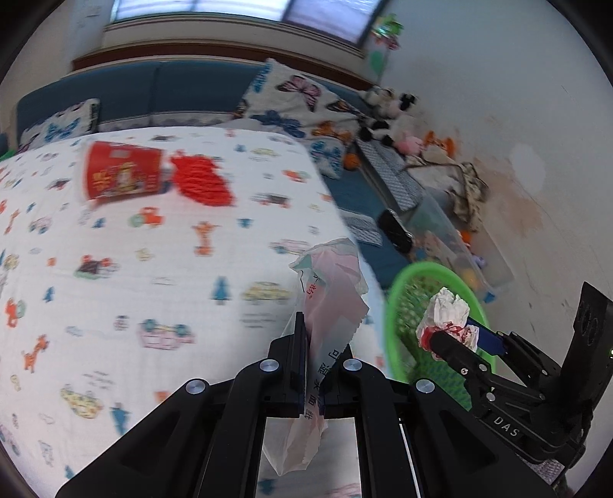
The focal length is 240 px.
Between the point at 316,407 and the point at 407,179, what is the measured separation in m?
1.023

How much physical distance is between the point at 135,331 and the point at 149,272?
2.50 inches

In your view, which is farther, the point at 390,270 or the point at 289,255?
the point at 390,270

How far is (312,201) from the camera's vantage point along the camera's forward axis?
35.6 cm

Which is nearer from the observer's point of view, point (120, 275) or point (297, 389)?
point (297, 389)

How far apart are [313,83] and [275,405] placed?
1196 mm

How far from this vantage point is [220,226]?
26.9cm

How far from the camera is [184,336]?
18.3cm

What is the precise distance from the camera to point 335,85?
101.9cm

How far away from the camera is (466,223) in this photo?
0.801 metres

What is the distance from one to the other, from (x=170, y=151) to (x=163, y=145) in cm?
2.7

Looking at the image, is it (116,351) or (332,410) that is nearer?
(332,410)

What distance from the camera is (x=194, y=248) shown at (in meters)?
0.239

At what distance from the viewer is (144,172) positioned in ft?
0.718

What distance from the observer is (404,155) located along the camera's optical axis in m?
0.980

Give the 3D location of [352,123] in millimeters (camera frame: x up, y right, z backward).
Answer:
(699, 238, -1040)

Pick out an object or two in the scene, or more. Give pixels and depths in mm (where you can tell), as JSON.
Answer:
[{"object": "basket", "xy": [406, 318]}, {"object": "wrapper", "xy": [448, 314], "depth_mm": 154}]

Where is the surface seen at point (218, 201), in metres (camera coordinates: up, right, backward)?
(0.075, -0.112, -0.280)
